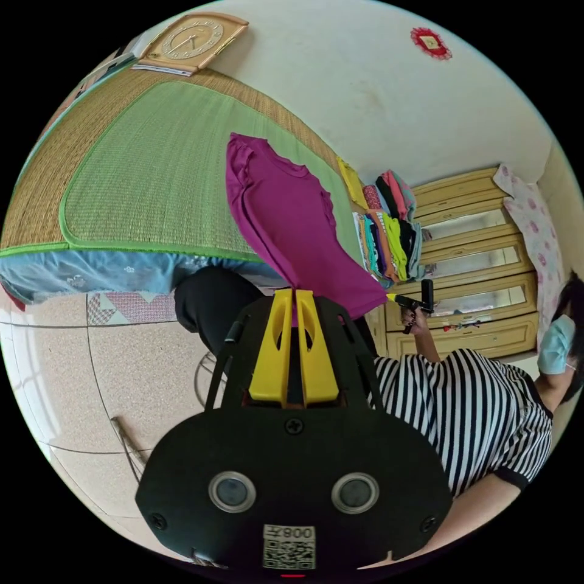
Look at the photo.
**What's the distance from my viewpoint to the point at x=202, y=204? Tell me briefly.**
Roughly 32.3 centimeters.

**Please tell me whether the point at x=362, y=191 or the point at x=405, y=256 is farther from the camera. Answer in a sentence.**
That would be the point at x=362, y=191.

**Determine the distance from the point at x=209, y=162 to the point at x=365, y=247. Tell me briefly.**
Looks like 92.8 centimeters.

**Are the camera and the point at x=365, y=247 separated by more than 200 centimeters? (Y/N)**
N.

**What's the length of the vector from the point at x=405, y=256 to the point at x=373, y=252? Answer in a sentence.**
I'd say 20.0 centimeters.

